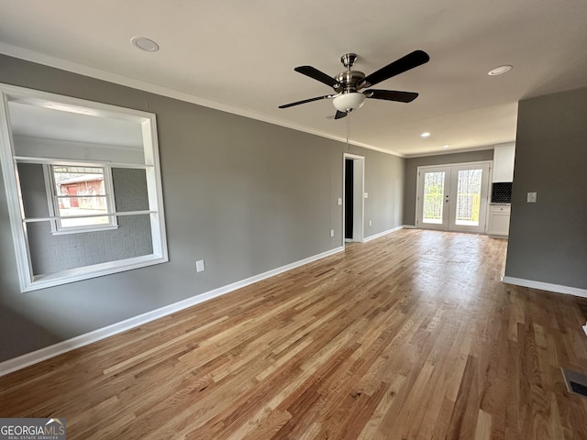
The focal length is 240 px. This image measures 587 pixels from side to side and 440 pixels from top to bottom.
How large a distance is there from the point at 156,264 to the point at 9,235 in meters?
1.07

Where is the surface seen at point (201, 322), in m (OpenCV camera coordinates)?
(-0.95, 1.06, 2.46)

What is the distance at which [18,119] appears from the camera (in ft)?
9.93

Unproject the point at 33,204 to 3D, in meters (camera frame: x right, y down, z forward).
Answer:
(-4.33, -0.25, 3.95)

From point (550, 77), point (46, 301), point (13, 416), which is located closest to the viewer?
point (13, 416)

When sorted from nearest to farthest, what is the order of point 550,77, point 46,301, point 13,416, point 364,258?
point 13,416 → point 46,301 → point 550,77 → point 364,258

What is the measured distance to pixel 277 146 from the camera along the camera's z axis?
3.69 m

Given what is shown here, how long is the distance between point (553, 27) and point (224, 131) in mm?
3010

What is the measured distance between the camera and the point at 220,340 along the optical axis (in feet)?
7.02

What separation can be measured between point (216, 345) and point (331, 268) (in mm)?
2405

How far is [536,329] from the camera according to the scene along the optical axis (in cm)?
219

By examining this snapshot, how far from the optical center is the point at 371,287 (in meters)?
3.22

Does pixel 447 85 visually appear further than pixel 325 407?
Yes

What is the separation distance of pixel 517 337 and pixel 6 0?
170 inches

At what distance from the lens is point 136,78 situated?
7.52 ft

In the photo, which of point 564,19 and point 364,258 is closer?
point 564,19

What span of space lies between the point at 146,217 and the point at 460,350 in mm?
5677

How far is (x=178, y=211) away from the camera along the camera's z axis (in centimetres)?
268

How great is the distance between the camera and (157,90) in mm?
2457

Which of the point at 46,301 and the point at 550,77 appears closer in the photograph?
the point at 46,301

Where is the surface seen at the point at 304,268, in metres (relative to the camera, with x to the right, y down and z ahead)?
(0.20, 0.83, 4.11)

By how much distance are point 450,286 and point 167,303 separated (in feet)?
11.6

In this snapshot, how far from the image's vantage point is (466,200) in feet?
22.3
